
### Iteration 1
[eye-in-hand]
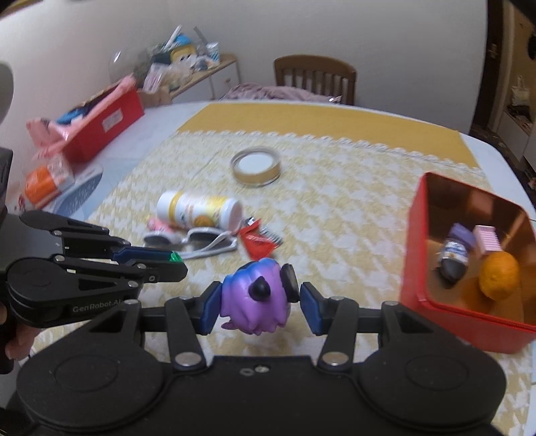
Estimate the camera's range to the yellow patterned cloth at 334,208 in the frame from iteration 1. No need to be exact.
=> That's 317 millimeters.

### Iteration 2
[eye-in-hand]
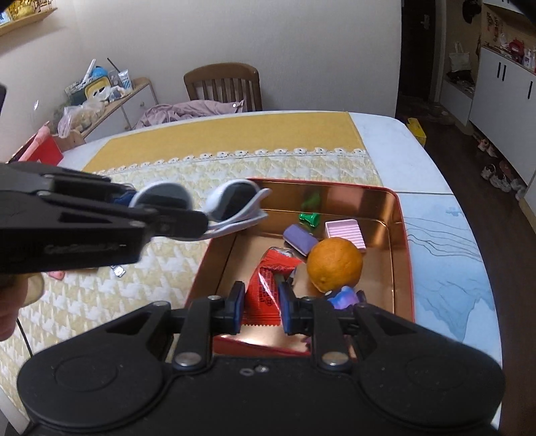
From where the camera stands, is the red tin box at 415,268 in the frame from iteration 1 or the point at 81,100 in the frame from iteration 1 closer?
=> Should be the red tin box at 415,268 in the frame from iteration 1.
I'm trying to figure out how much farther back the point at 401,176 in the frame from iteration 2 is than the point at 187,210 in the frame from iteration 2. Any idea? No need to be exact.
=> 187 millimeters behind.
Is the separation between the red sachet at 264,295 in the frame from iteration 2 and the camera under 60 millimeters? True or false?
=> false
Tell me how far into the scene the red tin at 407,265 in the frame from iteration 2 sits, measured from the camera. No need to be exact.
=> Approximately 191 millimeters.
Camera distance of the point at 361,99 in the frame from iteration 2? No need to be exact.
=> Its depth is about 1075 millimeters.
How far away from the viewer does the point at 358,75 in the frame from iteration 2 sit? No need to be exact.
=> I'd say 981 millimeters.
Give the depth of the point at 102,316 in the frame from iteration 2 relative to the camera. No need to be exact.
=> Depth: 255 millimeters.
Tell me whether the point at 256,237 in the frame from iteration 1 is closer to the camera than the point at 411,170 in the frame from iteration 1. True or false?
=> true
